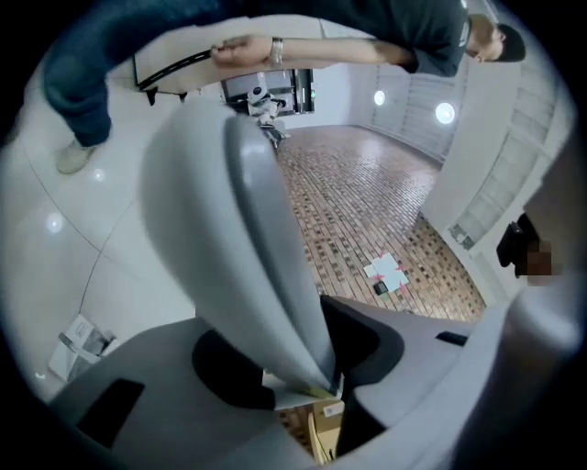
Operator: Identify whichever of the spot at (290, 169) and the spot at (350, 181) lies farther from the camera.
Robot: the spot at (290, 169)
Operator: How much distance separates the camera from the spot at (382, 155) (feet)? Roughly is fine.
Robot: approx. 8 ft
Operator: Work out how much farther the spot at (349, 198) lies from the camera than the spot at (342, 274) does. (in feet) Roughly is fine.
Robot: approx. 2 ft
